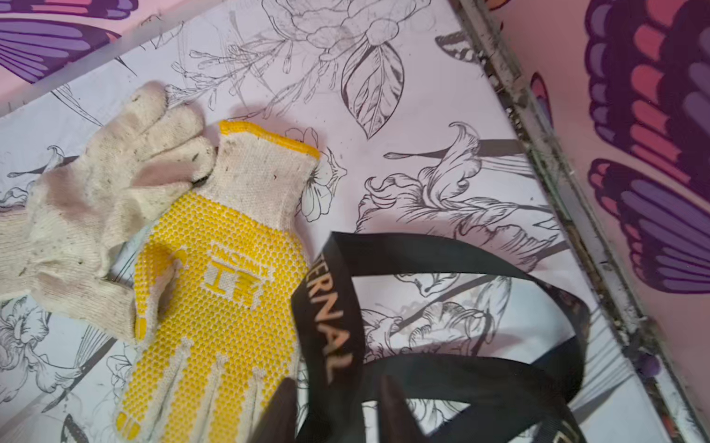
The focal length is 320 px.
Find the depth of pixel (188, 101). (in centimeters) 23.9 centimeters or so.
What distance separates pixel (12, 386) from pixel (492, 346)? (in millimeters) I'd say 348 millimeters.
